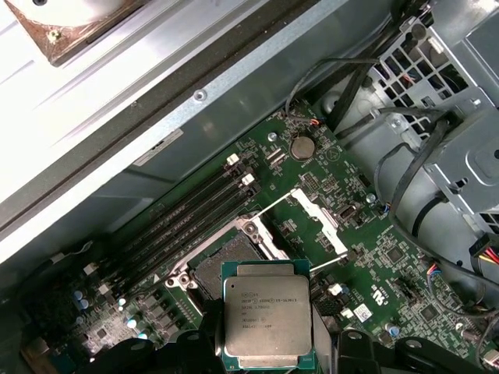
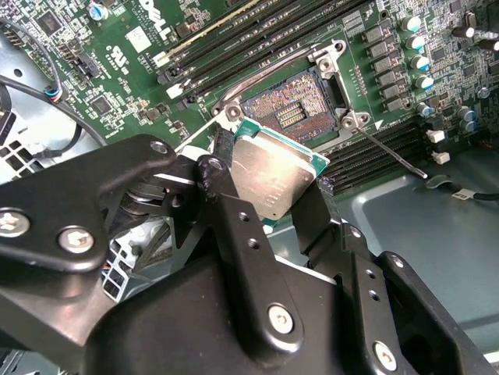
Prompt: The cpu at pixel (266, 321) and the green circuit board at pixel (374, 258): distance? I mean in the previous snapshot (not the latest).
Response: About 6.2in.

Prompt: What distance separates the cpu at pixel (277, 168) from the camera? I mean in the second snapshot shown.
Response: About 5.6in.

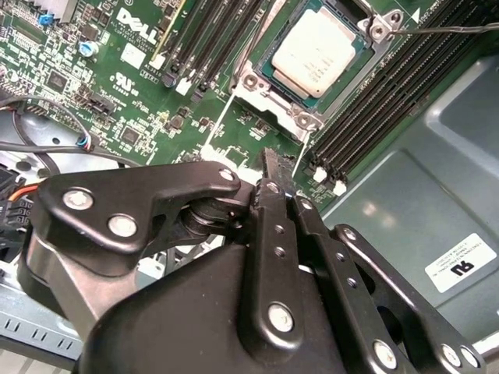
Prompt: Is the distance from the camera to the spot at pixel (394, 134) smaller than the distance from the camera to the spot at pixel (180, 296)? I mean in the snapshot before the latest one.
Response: No.

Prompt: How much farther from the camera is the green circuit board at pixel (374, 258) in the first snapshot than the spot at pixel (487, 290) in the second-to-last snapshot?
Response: 4.0in.

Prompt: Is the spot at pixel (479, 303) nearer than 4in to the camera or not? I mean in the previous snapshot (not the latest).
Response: No.

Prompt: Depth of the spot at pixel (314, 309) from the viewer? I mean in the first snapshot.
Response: About 5.5in.

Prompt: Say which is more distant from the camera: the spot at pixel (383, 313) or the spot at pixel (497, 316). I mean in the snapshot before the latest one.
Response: The spot at pixel (497, 316).

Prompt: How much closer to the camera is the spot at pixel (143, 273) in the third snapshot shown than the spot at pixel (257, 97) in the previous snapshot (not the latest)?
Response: 1.3in.

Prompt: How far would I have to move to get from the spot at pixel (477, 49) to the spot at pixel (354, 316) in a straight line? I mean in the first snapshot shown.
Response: About 8.5in.

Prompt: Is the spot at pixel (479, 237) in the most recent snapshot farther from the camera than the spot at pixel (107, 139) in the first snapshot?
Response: Yes.

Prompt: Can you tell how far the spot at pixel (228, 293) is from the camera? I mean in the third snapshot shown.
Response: About 2.8in.

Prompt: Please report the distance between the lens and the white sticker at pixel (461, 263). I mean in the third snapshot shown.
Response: About 5.7in.

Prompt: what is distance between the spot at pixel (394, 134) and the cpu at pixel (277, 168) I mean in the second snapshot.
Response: About 5.5in.

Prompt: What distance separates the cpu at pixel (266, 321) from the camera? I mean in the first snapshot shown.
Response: About 5.7in.

